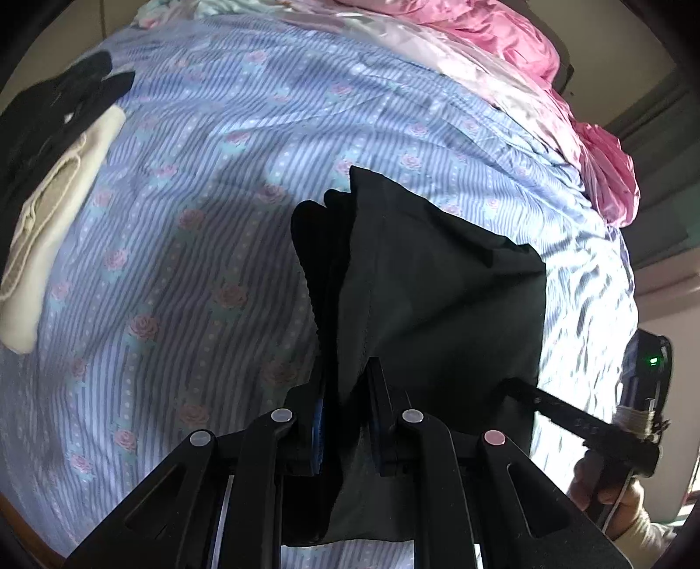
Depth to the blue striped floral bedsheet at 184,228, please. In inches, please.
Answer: 6.6 inches
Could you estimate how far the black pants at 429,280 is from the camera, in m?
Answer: 0.159 meters
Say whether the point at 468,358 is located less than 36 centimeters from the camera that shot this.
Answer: yes
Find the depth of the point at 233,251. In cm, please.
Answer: 17.5 centimeters
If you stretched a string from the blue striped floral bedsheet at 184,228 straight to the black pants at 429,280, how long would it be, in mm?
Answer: 176 millimeters
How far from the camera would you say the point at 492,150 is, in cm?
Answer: 27.4 centimeters
